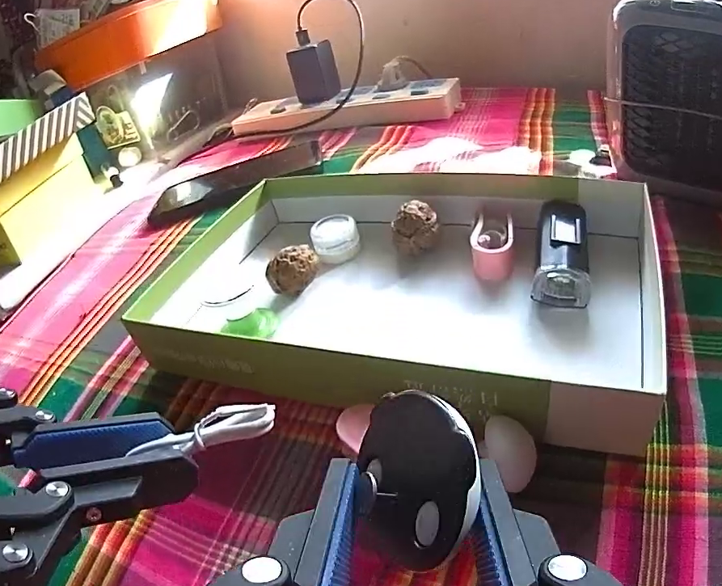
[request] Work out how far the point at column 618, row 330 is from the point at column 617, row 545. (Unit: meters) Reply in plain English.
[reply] Straight-line distance, the point at column 618, row 330 to the point at column 617, row 545: 0.101 m.
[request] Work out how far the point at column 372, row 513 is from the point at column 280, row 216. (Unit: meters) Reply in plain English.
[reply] Straight-line distance, the point at column 372, row 513 to the point at column 280, row 216: 0.263 m.
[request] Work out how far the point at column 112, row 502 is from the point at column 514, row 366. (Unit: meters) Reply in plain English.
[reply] Straight-line distance, the point at column 112, row 502 to the point at column 514, row 366: 0.159 m.
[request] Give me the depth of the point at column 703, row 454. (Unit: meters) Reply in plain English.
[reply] The distance between the lens and the point at column 703, row 454 is 0.142 m.
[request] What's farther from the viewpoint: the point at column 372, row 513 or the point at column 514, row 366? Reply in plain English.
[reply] From the camera's viewpoint, the farther of the point at column 372, row 513 and the point at column 514, row 366 is the point at column 514, row 366.
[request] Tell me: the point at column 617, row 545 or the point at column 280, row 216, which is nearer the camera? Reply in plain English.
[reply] Looking at the point at column 617, row 545 and the point at column 280, row 216, what sits nearer the lens is the point at column 617, row 545.
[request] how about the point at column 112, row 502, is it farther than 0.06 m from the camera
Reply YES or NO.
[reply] YES
